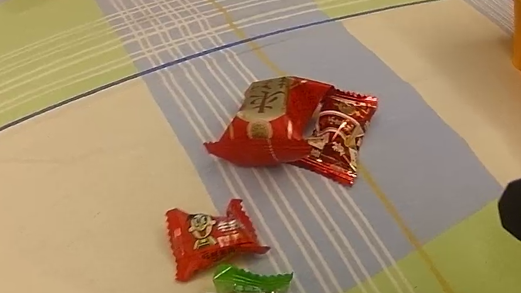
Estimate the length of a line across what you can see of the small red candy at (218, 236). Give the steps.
True span ≈ 3.6 cm
Opposite edges: (171, 246), (255, 230)
Span in the image = √((255 − 171)² + (246 − 230)²) = 86 px
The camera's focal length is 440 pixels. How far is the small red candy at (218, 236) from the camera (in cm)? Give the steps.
Distance = focal length × true span / span in the image = 440 × 3.6 / 86 = 18.4 cm
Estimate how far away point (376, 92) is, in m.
0.255
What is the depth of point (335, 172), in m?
0.214
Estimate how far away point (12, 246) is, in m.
0.188
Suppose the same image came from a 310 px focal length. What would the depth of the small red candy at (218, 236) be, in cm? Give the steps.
Distance = focal length × true span / span in the image = 310 × 3.6 / 86 = 13.0 cm
